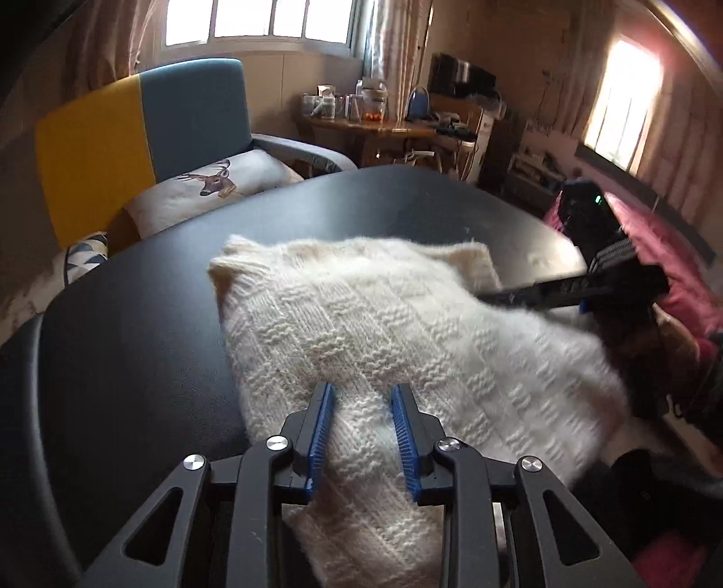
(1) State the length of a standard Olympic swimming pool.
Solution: 50 metres
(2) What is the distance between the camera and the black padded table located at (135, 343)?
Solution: Roughly 202 millimetres from the viewpoint.
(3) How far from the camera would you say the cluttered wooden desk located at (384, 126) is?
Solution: Approximately 1027 millimetres.
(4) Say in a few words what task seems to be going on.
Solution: Handling or folding a knitted garment
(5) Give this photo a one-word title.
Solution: Knitwear
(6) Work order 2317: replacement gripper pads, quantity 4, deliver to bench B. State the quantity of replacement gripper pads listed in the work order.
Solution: The work order lists 4 replacement gripper pads.
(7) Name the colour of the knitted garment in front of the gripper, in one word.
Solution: Cream
